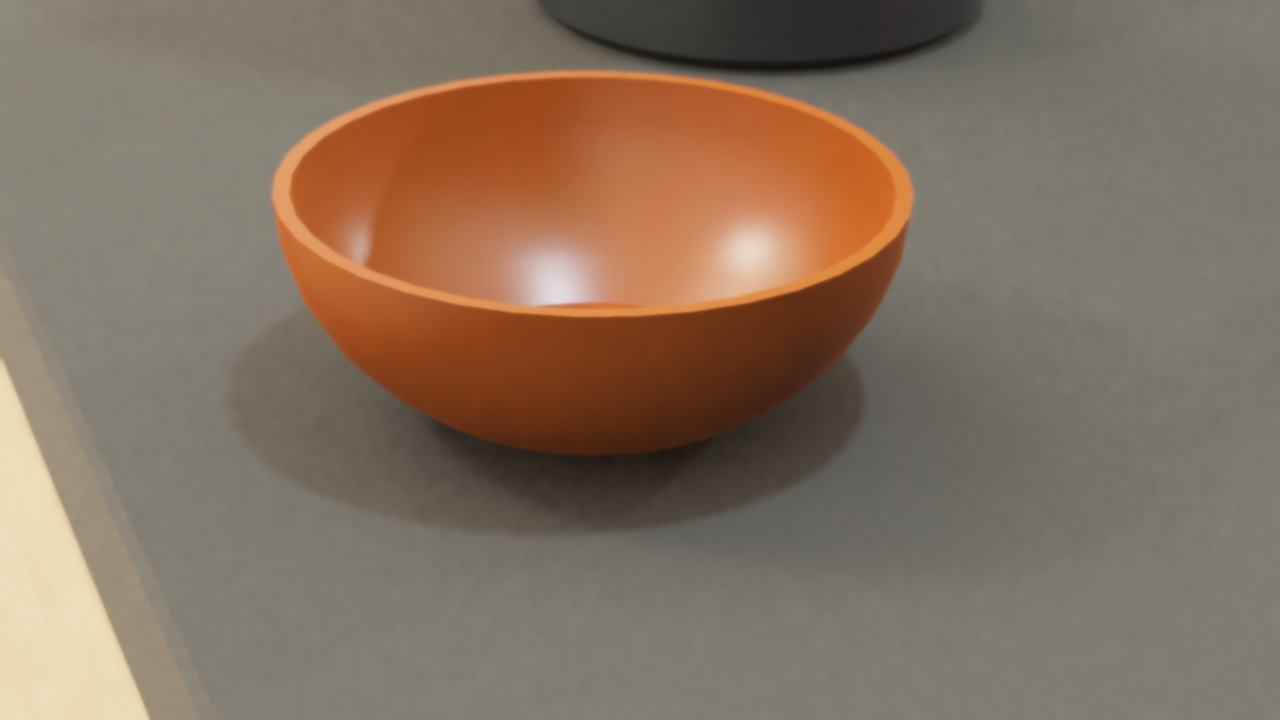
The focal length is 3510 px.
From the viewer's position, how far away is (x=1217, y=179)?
74.8 centimetres

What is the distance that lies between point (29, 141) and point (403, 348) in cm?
19.2

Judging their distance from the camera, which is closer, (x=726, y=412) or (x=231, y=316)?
(x=726, y=412)

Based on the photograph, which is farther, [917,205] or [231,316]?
[917,205]

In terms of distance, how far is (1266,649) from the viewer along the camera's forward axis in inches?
22.30

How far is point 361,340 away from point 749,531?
0.074 m

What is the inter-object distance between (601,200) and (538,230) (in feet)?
0.045

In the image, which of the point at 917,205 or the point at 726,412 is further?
the point at 917,205

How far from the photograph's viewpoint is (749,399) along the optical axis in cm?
60.3

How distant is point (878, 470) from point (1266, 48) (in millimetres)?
243

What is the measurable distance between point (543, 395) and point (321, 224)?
77 millimetres

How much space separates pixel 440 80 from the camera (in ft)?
2.608

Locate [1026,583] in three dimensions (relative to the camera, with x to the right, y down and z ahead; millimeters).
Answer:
(64, 37, 585)

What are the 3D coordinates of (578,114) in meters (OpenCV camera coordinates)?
(-0.012, -0.048, 0.682)

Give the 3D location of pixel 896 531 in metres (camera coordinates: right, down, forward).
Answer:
(0.044, 0.029, 0.601)

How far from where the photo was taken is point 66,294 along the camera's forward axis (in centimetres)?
68.6

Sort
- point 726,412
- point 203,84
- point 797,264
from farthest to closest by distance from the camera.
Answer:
point 203,84 → point 797,264 → point 726,412

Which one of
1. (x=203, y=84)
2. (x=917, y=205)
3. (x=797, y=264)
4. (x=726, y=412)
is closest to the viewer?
(x=726, y=412)

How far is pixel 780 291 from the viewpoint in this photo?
0.589 metres

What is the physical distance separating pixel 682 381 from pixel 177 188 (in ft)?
0.600

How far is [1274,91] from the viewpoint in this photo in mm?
796

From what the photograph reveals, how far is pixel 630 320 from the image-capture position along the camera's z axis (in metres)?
0.580

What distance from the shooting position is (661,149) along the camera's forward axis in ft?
2.237
